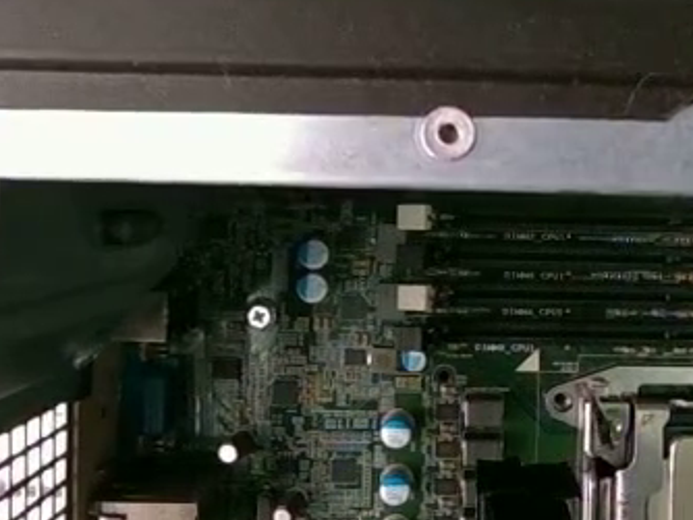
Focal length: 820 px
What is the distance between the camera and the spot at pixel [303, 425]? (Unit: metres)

Estimated at 0.231 m.

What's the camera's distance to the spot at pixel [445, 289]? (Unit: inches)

Estimated at 8.6 in.

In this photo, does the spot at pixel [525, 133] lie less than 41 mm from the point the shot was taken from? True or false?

false

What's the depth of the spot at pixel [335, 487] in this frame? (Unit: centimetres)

Looks like 23.1 cm.

